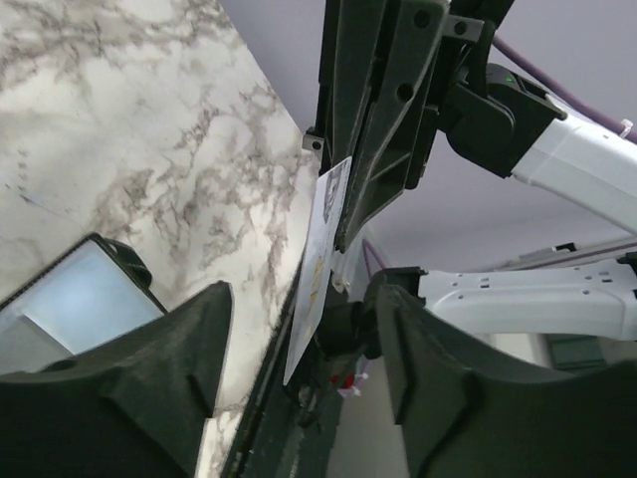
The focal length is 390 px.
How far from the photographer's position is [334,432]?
47.5 cm

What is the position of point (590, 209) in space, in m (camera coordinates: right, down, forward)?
(0.208, -0.026, 0.298)

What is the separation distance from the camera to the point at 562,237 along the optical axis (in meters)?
0.672

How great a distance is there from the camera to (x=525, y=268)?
0.698 metres

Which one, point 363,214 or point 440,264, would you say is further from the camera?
point 440,264

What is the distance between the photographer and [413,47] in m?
0.180

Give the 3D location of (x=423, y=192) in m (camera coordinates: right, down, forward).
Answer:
(0.178, -0.090, 0.684)

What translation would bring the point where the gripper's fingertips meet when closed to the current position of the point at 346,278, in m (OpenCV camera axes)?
(0.046, 0.035, 0.461)

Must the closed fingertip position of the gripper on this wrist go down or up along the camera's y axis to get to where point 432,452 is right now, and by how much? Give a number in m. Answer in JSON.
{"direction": "down", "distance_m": 0.028}

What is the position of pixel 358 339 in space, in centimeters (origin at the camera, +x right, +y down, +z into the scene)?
(4.2, 10.8, 44.2)

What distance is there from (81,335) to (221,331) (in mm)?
163

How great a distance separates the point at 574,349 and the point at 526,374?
267.4cm

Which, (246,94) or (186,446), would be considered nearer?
(186,446)

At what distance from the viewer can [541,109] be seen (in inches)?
10.23

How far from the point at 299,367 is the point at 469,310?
19.5 centimetres

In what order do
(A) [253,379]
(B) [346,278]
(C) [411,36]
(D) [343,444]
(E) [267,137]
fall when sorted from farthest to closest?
(B) [346,278], (E) [267,137], (D) [343,444], (A) [253,379], (C) [411,36]

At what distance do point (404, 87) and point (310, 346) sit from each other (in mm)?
344

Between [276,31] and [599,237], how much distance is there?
2.039 ft

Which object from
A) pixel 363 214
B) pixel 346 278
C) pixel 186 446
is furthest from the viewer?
pixel 346 278

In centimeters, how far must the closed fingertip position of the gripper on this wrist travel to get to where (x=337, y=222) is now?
4.4

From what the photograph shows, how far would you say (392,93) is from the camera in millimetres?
185

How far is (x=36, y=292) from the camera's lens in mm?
239

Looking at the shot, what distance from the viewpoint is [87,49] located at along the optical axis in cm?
32.7

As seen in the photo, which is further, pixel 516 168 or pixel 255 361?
pixel 255 361

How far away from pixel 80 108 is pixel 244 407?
0.296 m

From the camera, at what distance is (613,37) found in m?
0.476

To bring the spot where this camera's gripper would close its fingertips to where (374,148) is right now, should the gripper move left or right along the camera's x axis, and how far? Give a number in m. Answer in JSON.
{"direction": "right", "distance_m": 0.032}
